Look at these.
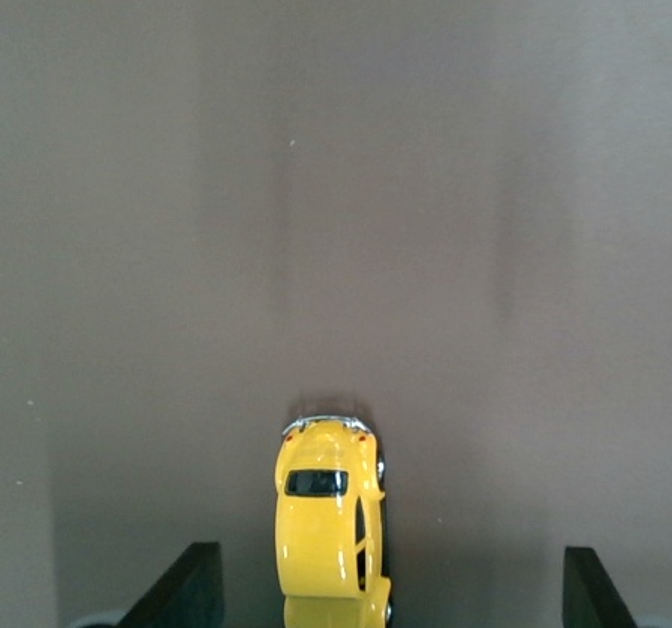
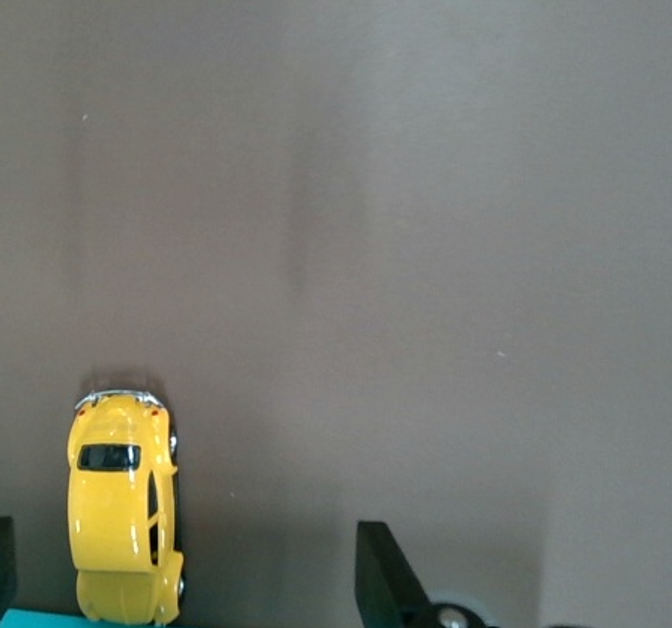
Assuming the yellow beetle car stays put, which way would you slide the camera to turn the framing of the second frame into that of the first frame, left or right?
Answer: left
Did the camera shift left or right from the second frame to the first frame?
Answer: left
